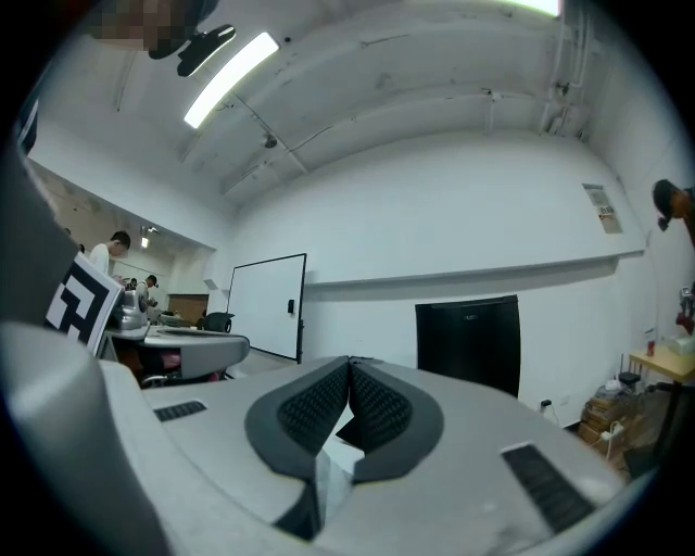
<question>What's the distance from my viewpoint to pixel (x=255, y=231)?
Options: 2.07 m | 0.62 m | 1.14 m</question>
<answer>2.07 m</answer>
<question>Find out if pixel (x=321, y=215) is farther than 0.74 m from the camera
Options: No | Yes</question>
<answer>Yes</answer>
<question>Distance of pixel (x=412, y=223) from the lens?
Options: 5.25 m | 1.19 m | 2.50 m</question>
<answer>1.19 m</answer>
